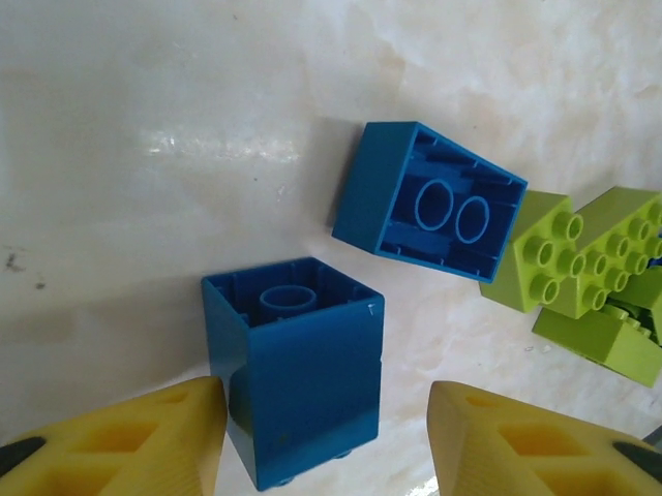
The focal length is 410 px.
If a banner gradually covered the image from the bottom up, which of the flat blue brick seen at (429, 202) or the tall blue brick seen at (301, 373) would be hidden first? the tall blue brick
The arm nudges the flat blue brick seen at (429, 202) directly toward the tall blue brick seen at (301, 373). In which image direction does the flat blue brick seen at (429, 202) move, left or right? left
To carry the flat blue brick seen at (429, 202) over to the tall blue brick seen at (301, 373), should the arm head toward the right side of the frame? no
